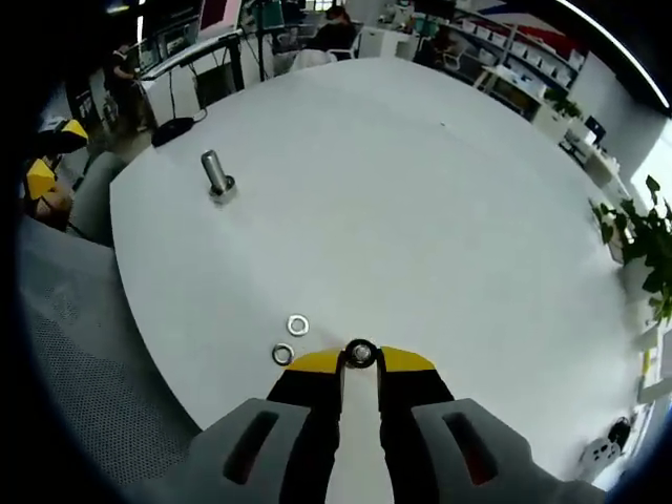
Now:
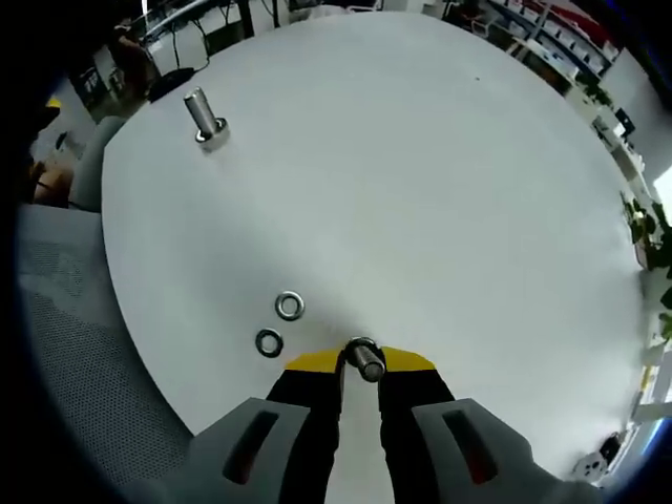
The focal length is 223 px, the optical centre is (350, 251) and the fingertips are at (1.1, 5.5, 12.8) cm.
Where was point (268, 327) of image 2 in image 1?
[280, 342]
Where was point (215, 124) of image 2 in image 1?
[225, 182]
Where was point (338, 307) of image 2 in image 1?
[340, 324]
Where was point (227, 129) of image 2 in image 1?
[235, 185]
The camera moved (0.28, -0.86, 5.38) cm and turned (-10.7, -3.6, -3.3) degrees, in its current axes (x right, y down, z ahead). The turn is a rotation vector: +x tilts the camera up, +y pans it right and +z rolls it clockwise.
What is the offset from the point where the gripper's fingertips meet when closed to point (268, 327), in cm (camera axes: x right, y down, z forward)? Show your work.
Same point in image 1: (280, 342)
Lens distortion: too large to triangulate
Depth ~ 13.2 cm
Right of the camera ~ -5.4 cm
Down from the camera ~ 5.0 cm
From the fingertips = (right, down, depth) - fingertips = (-5.4, 5.0, 13.2) - (1.1, 5.5, 12.8) = (-6.5, -0.5, 0.4) cm
Is that point where the fingertips would close? no
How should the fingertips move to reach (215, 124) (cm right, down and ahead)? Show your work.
Same point in image 1: (225, 182)
Lens distortion: too large to triangulate
Depth ~ 15.9 cm
Right of the camera ~ -13.0 cm
Down from the camera ~ -12.2 cm
From the fingertips = (right, down, depth) - fingertips = (-13.0, -12.2, 15.9) - (1.1, 5.5, 12.8) = (-14.1, -17.7, 3.1) cm
Is that point where the fingertips would close? no
